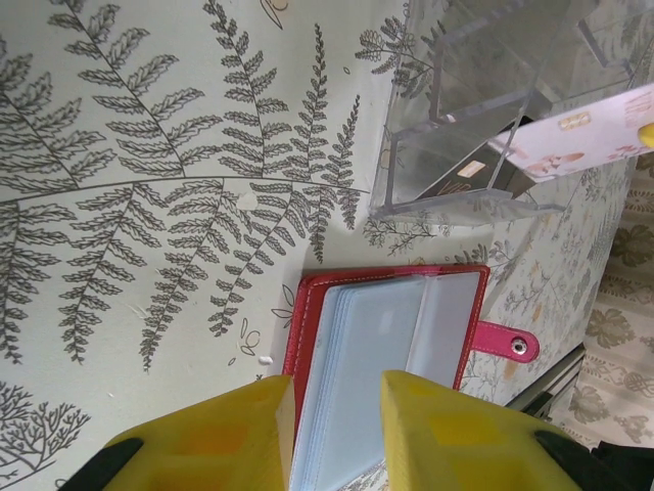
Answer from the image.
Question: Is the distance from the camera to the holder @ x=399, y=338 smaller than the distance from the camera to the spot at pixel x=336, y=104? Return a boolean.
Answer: False

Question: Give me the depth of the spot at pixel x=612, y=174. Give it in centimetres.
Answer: 48.3 cm.

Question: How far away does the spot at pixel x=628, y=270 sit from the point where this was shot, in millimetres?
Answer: 631 mm.

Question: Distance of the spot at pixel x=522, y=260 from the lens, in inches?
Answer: 12.5 in.

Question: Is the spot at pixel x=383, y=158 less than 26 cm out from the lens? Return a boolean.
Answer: True

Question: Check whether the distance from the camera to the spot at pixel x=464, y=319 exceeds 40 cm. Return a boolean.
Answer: False

